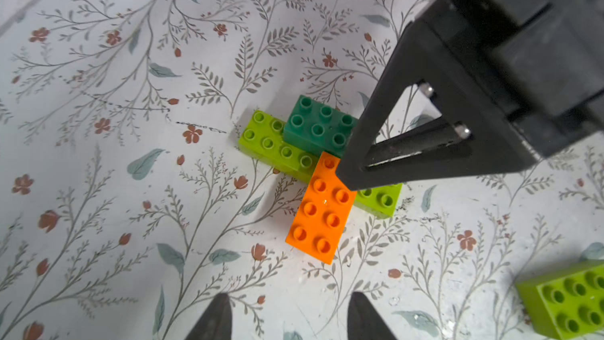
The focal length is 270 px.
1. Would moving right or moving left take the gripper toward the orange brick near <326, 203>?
right
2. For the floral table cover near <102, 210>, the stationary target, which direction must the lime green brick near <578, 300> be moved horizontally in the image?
left
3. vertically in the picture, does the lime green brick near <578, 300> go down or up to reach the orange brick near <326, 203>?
up
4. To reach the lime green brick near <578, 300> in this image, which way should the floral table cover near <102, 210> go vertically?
down
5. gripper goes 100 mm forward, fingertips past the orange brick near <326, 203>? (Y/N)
Y
